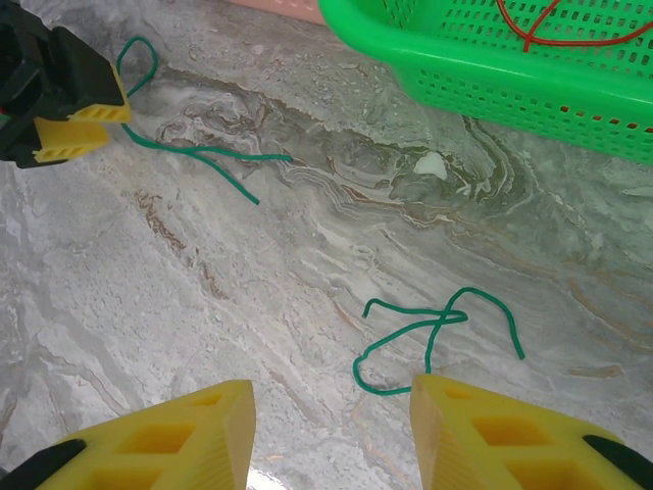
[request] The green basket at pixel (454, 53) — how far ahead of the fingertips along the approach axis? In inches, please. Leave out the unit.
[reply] 5
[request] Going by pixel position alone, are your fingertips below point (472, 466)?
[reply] no
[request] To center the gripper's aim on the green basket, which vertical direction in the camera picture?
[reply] up
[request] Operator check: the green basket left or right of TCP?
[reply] right
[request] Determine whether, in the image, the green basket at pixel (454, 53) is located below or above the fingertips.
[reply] above
